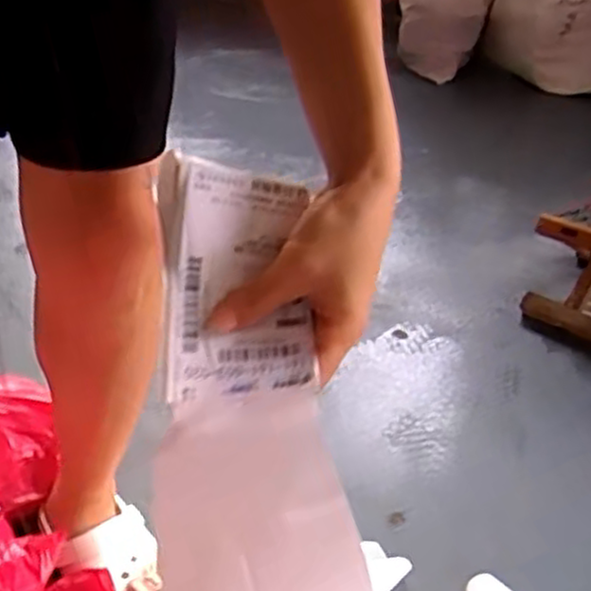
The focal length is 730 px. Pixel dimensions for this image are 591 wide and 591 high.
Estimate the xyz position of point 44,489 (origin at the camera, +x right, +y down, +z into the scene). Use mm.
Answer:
(-257, 202, 785)

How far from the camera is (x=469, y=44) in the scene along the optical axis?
193.6cm

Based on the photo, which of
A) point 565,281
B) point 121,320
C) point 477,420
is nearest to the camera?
point 121,320

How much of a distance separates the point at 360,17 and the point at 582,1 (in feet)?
5.27

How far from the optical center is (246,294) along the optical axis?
0.41m

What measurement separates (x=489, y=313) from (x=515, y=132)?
0.95 metres

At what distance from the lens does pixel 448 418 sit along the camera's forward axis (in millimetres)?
916

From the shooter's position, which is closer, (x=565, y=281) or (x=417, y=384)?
(x=417, y=384)

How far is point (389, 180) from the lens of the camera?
0.40m

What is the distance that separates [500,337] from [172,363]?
77.4cm

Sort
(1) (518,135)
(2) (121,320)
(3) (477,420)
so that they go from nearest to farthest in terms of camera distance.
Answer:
(2) (121,320) → (3) (477,420) → (1) (518,135)

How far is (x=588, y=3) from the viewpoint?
175.9 cm

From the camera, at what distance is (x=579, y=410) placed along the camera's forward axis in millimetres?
902

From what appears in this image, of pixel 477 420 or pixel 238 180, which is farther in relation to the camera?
pixel 477 420

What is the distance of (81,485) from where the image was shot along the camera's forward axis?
2.177 feet

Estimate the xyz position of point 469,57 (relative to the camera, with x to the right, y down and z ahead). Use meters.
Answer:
(0.467, -0.635, 1.948)

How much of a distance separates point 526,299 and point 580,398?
0.677ft

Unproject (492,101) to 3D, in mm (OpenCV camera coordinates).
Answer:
(538, -526, 1971)

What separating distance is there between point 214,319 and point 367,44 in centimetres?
17.2

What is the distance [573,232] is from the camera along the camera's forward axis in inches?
37.89

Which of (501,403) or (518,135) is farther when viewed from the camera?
(518,135)

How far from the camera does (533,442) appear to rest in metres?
0.86

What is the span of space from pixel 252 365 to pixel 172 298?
2.16 inches
